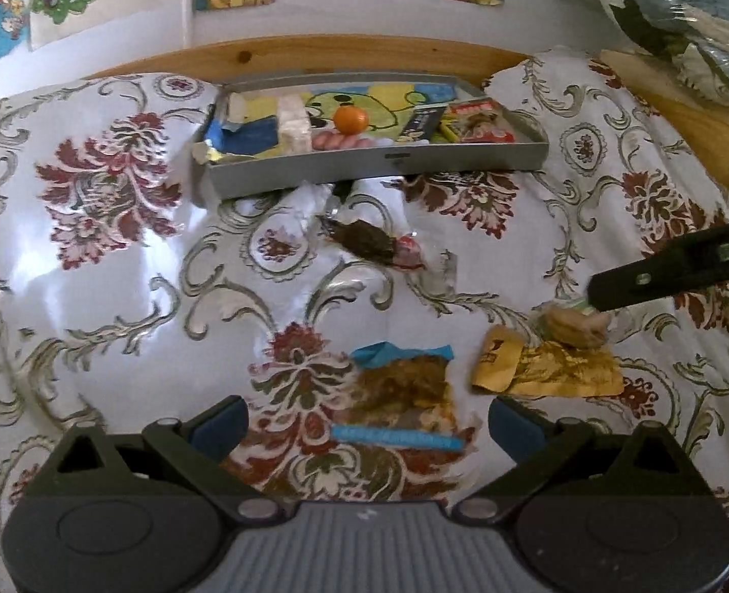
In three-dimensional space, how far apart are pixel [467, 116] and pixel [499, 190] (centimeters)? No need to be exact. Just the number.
15

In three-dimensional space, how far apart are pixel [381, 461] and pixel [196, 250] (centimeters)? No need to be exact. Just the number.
24

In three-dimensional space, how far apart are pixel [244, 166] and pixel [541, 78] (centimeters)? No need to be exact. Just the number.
42

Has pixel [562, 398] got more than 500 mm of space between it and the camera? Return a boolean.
false

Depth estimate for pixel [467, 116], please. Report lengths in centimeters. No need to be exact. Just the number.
42

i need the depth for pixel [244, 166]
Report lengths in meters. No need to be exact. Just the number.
0.30

